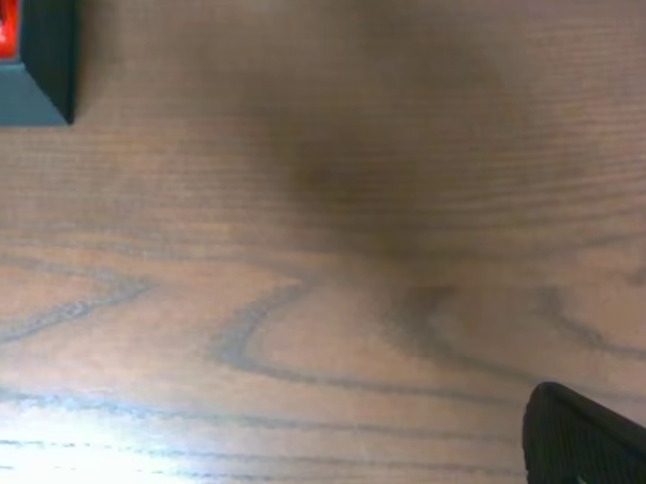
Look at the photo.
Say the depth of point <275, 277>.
Approx. 301 mm.
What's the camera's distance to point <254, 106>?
Approx. 311 mm.
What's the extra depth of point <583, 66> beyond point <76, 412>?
Approx. 78 mm.
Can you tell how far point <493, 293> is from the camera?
Approx. 322 mm.
